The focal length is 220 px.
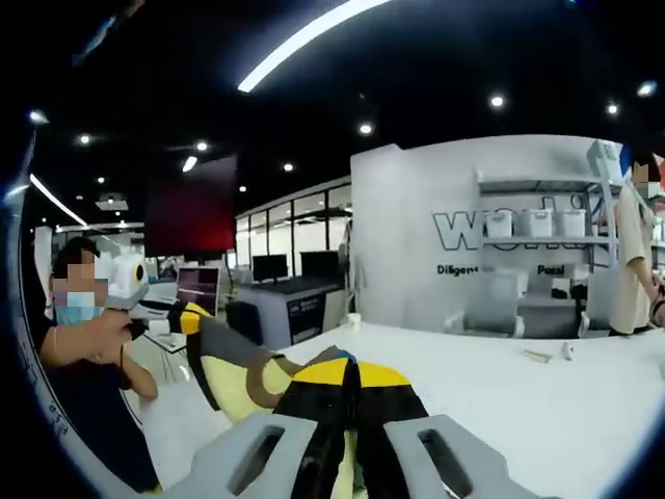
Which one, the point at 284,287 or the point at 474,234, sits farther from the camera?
the point at 284,287

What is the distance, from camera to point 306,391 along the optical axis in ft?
0.25

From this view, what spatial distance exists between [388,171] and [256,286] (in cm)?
242.0

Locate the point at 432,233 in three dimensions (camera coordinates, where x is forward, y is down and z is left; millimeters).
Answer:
(2612, -339, -1123)

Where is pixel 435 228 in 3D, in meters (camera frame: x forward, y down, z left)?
(2.589, -0.404, -1.160)

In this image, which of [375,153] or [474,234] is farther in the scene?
[375,153]

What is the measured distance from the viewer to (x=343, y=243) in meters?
2.95

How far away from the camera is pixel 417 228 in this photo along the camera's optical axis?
8.936 ft

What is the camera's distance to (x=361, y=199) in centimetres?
302.6

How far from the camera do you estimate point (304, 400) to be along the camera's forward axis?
69mm

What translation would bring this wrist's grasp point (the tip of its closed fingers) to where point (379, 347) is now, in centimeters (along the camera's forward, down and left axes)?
(77.9, 32.9, -14.7)

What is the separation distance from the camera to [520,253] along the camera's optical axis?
1.94 m

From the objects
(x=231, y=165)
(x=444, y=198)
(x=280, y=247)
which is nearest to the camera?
(x=231, y=165)

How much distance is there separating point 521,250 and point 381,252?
5.916 feet

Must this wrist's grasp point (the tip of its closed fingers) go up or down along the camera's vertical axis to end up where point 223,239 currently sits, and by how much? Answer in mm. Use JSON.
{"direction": "up", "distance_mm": 131}

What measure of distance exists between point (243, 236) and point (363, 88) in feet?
17.25

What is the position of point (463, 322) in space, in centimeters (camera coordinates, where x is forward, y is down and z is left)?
(164.8, 53.9, -103.7)

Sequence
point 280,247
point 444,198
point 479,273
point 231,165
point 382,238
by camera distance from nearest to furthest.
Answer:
point 231,165
point 479,273
point 444,198
point 382,238
point 280,247

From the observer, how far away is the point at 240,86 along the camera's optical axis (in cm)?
126.8

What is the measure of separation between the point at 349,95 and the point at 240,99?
1.37 meters

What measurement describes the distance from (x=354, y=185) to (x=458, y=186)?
4.802 feet

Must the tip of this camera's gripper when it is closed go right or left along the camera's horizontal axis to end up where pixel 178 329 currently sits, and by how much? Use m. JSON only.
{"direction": "left", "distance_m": 0.241}

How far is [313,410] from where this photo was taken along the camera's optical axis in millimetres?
64

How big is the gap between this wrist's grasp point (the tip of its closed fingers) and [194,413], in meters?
0.61

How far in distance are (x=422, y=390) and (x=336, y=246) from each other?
3718 millimetres

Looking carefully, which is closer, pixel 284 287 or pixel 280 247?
pixel 284 287

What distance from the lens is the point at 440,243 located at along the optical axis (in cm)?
256.4
